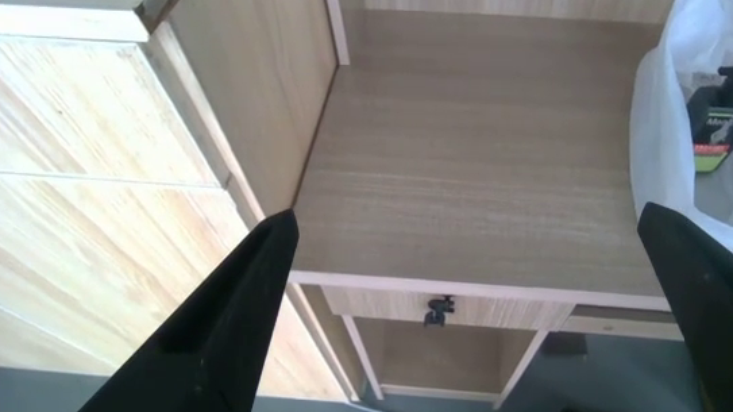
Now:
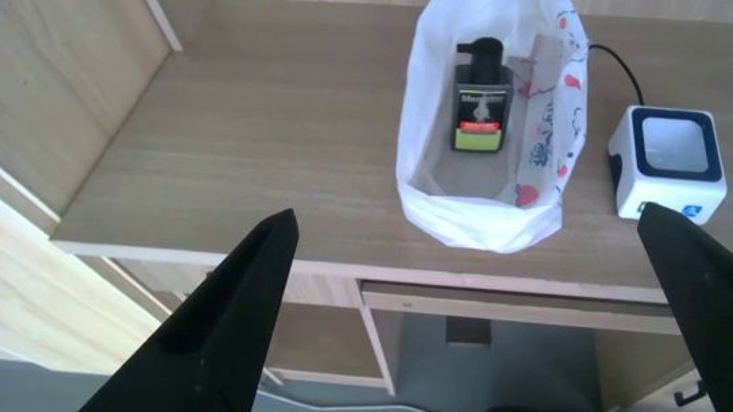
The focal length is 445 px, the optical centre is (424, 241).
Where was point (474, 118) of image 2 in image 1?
[708, 140]
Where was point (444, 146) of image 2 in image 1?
hidden
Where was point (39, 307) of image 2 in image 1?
hidden
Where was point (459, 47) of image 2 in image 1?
[720, 70]
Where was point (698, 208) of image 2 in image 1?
out of view
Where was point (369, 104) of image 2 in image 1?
[562, 122]
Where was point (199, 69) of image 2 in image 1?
[373, 84]
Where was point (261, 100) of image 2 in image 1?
[449, 117]
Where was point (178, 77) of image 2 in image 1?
[355, 93]
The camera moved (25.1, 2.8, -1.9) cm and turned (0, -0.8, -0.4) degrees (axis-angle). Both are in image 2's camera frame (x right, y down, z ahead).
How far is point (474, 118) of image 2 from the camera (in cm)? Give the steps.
Same point in image 1: (708, 140)
Lens distortion: small
Corrected for the turn = (708, 140) rotated by (0, 0.8, 0.4) degrees = (718, 141)
Parallax in x = 718 - 474 = 244 px
Pixels from centre = 718 - 424 = 294 px
Depth = (focal length × move right - pixels from centre × move ahead) / parallax = (445 × 25.1 - 294 × (-1.9)) / 244 = (11169.5 - (-558.6)) / 244 = 11728.1 / 244 = 48.1 cm
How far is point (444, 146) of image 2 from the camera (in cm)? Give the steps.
Same point in image 1: hidden, so can't triangulate
Estimated depth ≈ 52.0 cm
